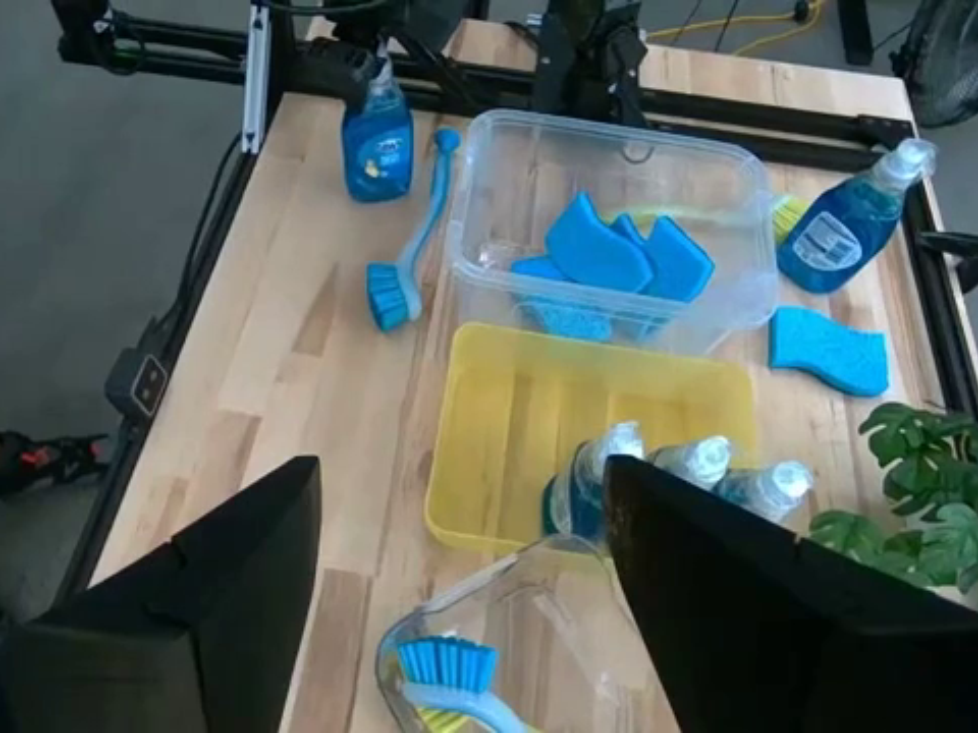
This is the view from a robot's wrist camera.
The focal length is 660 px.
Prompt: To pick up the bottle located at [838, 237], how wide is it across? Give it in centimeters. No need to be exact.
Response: 7

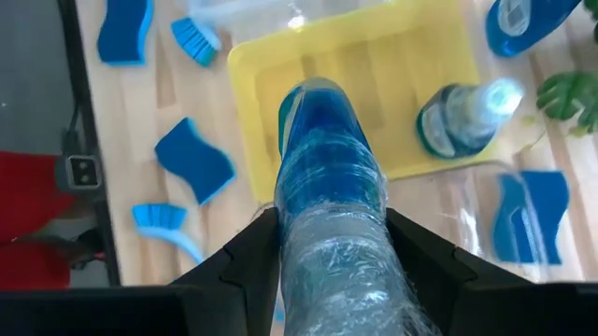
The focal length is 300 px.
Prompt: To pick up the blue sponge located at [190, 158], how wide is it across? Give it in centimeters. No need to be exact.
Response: 6

